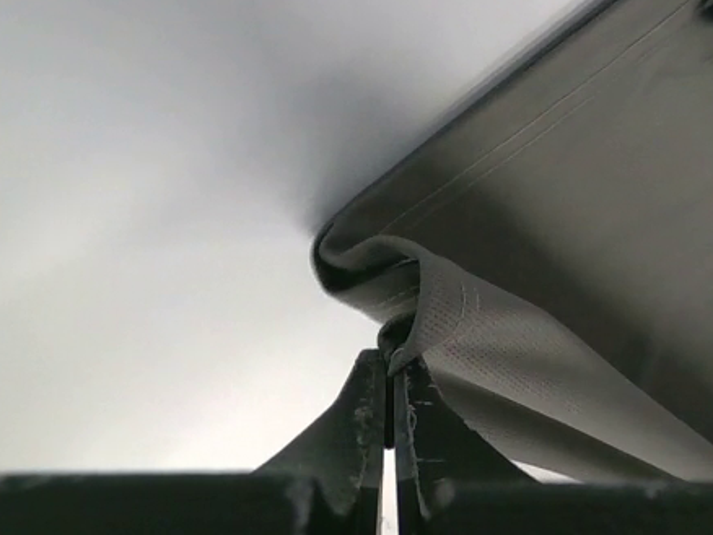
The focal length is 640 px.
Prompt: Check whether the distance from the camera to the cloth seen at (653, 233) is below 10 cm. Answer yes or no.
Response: No

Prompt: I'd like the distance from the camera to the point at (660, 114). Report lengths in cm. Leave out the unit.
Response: 18.0

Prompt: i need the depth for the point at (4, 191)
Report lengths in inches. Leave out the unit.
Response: 5.8

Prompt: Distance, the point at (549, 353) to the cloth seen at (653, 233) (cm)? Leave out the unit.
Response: 7.6

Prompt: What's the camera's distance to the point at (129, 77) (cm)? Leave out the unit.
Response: 13.6

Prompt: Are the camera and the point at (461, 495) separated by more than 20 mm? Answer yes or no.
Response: Yes

